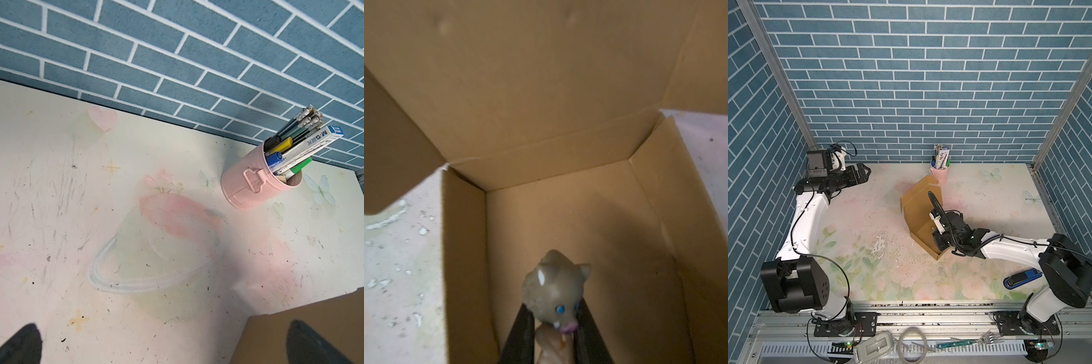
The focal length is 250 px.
How far away along the pointing direction is the cup @ (251,183) from the gripper fingertips, in mm? Use a full sentence. For the fingertips to be even with the cup @ (251,183), the arm must advance 352 millimetres.
From the wrist camera, does the cup @ (251,183) show up left or right of the gripper? Use a full sentence. Aligning the TCP with the cup @ (251,183) requires a shift to the right.
